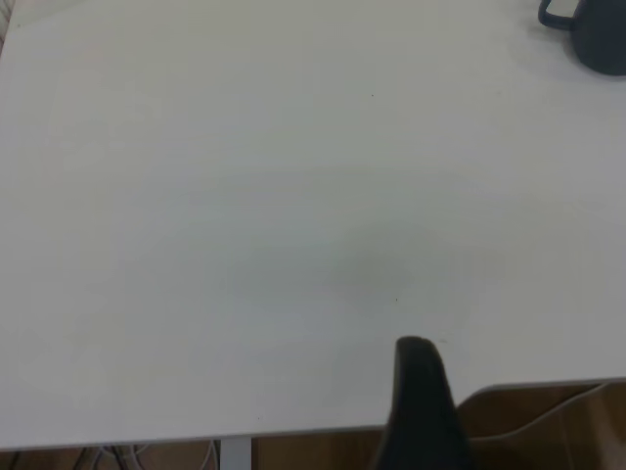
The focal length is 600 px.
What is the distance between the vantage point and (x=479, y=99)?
57.0cm

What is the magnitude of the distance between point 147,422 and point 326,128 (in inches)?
11.82

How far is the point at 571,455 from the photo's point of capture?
1198 millimetres

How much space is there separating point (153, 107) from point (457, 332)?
0.36m

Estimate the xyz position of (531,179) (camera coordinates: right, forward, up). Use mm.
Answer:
(187, 533, 55)

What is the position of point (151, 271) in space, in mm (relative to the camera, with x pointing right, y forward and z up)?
(-145, 516, -25)

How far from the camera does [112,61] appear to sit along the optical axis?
2.005 feet

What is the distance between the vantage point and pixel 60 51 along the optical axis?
619 millimetres

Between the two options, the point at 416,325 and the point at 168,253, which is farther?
the point at 168,253

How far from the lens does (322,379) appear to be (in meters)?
0.47

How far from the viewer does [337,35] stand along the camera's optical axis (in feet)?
2.00

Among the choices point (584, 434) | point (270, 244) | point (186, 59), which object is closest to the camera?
point (270, 244)

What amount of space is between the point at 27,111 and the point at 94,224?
15.1 cm

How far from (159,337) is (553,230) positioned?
34.1 cm

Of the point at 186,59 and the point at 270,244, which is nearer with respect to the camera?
the point at 270,244

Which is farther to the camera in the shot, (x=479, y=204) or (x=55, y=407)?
(x=479, y=204)

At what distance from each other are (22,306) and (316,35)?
0.38 meters

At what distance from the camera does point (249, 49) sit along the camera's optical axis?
60.9cm

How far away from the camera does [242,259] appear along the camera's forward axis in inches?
20.33

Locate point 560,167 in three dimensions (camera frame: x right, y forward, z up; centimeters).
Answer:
(21.4, 53.6, 6.6)

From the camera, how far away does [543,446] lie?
47.50 inches

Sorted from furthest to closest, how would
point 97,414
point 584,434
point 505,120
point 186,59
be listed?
point 584,434
point 186,59
point 505,120
point 97,414

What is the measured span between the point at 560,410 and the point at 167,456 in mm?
780
